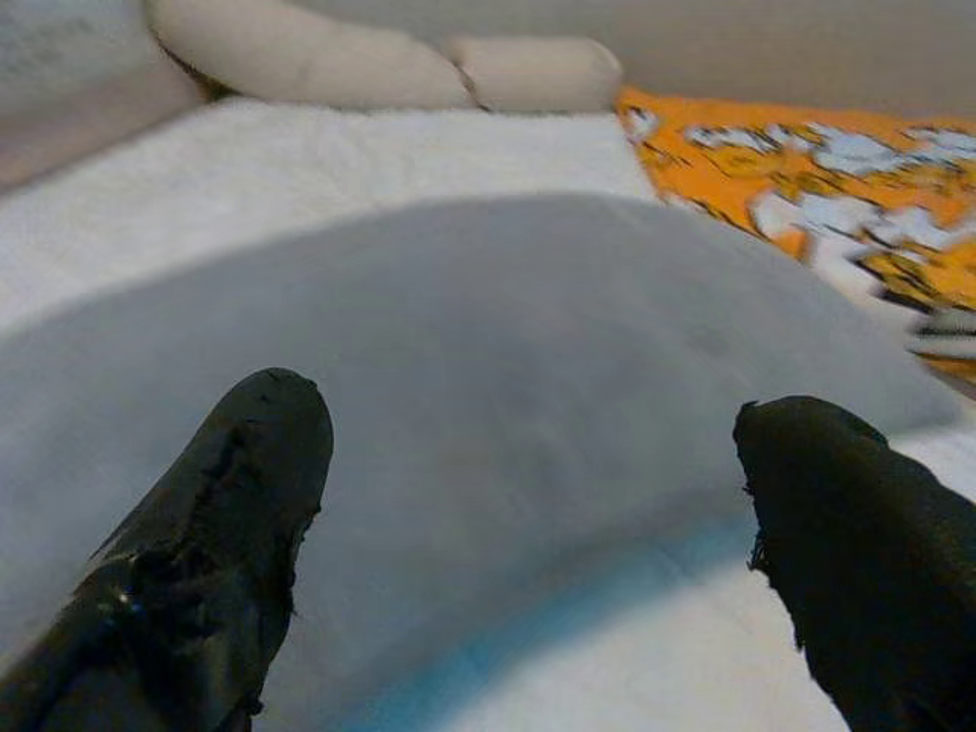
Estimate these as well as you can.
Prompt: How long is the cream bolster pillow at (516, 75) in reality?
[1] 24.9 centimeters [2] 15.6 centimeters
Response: 1

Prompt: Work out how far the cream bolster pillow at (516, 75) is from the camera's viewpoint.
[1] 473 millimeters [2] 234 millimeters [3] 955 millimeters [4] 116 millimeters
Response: 3

